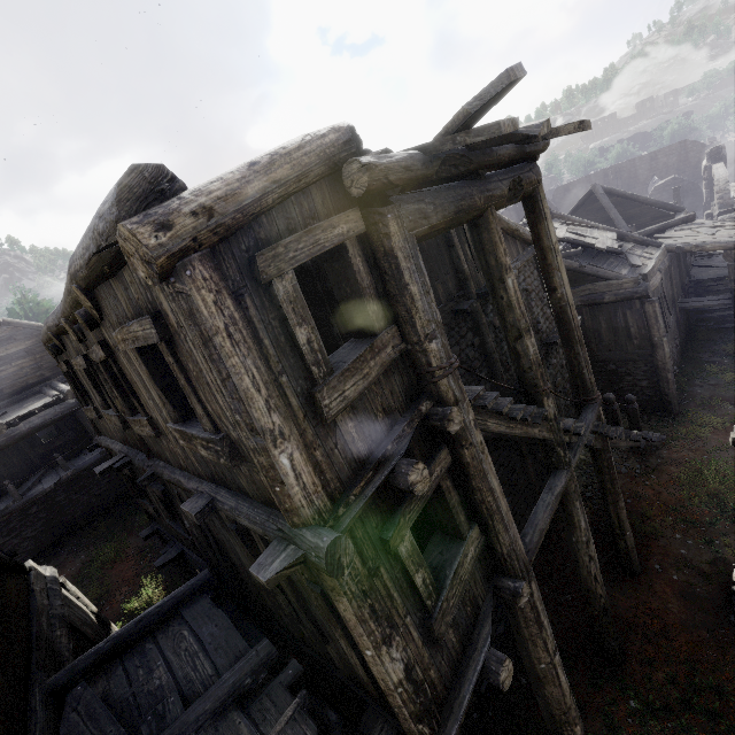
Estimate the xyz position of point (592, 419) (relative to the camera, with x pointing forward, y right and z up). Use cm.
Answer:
(773, 473, -110)

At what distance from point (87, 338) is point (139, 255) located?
13.2 ft

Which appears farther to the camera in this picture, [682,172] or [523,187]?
[682,172]

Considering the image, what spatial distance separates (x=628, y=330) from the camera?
14.2 m

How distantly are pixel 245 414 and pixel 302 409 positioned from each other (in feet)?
1.71

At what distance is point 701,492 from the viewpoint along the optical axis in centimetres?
1077

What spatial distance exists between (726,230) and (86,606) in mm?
26841

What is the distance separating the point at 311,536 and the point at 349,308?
7.23 feet

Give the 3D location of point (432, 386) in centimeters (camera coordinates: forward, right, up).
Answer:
(427, 75, -22)

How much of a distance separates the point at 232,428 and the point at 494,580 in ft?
13.9

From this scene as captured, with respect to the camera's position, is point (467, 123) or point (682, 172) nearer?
point (467, 123)

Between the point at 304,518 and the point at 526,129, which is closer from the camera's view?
the point at 304,518

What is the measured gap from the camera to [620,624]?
8.59m

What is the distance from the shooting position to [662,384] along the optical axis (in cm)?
1407

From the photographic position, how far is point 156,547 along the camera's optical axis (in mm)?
13641

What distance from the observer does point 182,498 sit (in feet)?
19.5

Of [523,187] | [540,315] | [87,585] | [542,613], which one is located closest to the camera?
[542,613]

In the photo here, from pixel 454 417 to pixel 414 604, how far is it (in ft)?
6.64

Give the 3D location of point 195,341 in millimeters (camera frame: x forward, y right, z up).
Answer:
(2654, -1240, 187)

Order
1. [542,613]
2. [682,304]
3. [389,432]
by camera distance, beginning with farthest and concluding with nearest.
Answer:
1. [682,304]
2. [542,613]
3. [389,432]

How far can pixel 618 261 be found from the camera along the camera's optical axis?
14.8 m

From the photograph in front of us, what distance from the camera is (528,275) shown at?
11570mm

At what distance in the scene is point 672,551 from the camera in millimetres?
9734
